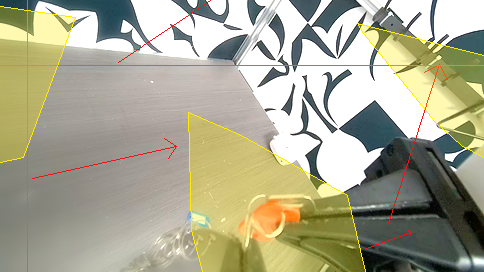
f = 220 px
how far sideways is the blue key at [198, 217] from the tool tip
left by 3.2 inches
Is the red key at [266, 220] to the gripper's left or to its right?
right
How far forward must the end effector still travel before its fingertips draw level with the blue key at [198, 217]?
around 10.6 inches
